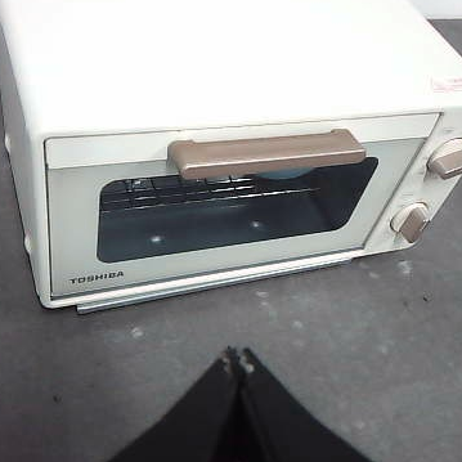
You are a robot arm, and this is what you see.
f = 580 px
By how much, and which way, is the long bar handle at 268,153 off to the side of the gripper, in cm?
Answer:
1.9cm right
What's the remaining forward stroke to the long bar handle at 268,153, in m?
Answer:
0.274m
